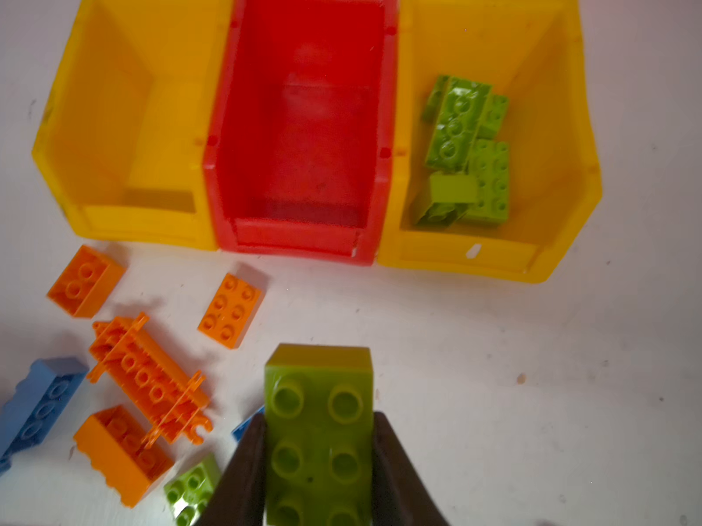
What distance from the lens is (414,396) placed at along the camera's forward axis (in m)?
0.236

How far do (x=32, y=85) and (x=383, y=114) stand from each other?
37.6cm

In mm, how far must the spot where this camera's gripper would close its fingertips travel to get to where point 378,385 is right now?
152

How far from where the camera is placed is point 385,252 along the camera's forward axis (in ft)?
0.710

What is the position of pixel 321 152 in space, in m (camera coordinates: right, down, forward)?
(-0.029, -0.094, 0.268)

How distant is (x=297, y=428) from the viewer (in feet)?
0.264

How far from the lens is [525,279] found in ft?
0.763

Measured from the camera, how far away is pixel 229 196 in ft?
0.665

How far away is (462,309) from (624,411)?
0.424ft

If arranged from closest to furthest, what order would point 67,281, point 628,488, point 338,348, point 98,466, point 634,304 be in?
point 338,348, point 98,466, point 67,281, point 628,488, point 634,304

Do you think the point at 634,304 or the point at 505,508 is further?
the point at 634,304

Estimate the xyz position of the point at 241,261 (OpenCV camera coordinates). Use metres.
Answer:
(-0.097, -0.001, 0.247)

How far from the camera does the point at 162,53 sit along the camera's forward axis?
24.6 centimetres

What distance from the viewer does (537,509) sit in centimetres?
22.8

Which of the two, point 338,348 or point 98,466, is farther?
point 98,466

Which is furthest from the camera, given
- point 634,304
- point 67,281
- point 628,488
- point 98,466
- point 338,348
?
point 634,304

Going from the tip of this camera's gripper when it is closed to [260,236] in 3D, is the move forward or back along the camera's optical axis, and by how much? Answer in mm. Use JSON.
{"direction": "forward", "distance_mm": 119}

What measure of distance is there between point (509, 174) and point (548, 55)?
0.256 ft

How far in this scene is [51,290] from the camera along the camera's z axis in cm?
20.8

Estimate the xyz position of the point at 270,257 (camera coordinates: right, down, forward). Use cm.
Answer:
(-7.2, -0.4, 24.9)

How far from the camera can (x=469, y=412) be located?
0.237 metres

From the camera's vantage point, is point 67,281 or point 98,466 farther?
point 67,281

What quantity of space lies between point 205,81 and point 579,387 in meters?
0.344

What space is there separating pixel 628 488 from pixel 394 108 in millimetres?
295

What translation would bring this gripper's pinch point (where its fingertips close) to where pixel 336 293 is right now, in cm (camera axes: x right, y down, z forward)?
(0.0, -2.6, 15.4)

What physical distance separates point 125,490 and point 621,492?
343mm

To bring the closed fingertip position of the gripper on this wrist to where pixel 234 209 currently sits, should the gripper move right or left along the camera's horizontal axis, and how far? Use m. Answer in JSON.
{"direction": "left", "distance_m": 0.075}
